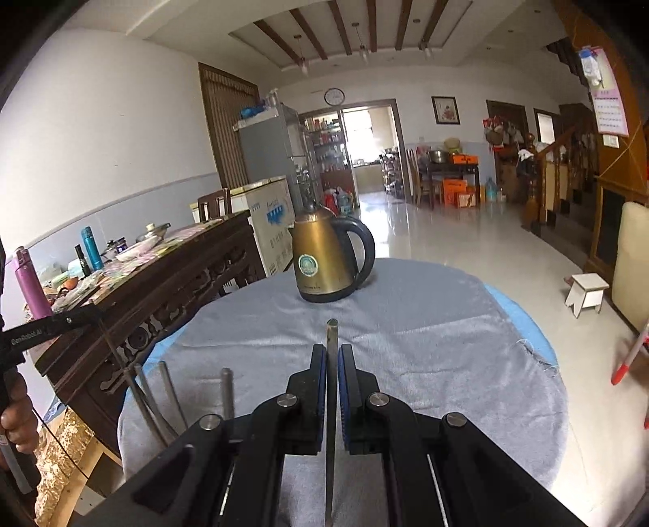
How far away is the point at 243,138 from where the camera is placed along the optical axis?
2.607m

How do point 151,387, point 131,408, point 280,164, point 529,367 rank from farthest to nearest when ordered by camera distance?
point 280,164 → point 151,387 → point 131,408 → point 529,367

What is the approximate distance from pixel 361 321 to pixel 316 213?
0.851ft

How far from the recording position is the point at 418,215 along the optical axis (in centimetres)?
337.9

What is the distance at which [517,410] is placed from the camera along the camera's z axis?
0.236 meters

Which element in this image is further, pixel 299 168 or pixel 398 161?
pixel 398 161

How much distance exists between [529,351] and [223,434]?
1.475ft

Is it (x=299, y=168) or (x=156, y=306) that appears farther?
(x=299, y=168)

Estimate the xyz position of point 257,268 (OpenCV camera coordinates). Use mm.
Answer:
(-323, -76, 1104)

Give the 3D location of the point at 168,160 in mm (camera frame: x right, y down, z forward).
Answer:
(-1348, -1056, 1589)

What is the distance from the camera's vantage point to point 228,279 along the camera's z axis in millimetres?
892

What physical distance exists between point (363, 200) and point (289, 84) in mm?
2744

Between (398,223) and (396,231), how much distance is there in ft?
1.118

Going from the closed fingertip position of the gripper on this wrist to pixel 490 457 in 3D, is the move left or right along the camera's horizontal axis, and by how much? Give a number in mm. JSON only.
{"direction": "right", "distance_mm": 46}

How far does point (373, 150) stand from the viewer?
422.9cm

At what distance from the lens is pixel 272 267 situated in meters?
2.098

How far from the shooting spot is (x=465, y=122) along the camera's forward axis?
3325mm

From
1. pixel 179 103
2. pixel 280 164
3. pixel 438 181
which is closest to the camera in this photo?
pixel 179 103

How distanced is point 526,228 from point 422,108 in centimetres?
279.6

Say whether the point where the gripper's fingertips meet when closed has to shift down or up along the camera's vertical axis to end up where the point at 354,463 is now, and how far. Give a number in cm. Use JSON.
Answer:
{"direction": "down", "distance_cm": 18.0}

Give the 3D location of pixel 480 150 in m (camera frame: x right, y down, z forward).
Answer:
(2.841, -2.531, 3.502)

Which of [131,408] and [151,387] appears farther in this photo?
[151,387]

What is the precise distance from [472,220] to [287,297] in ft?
10.304

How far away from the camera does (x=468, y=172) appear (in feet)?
10.731

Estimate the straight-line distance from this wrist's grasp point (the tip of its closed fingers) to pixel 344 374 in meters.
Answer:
0.034

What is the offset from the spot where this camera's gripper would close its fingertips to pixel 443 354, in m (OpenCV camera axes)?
(0.190, 0.078, 0.243)

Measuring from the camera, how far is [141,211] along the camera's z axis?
4.497 ft
